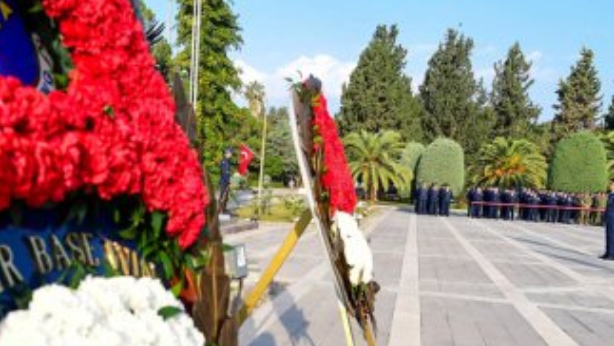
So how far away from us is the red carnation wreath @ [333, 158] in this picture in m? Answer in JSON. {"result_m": 2.59}
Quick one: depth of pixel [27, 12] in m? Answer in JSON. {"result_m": 1.25}
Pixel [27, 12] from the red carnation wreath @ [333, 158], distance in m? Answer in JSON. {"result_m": 1.59}
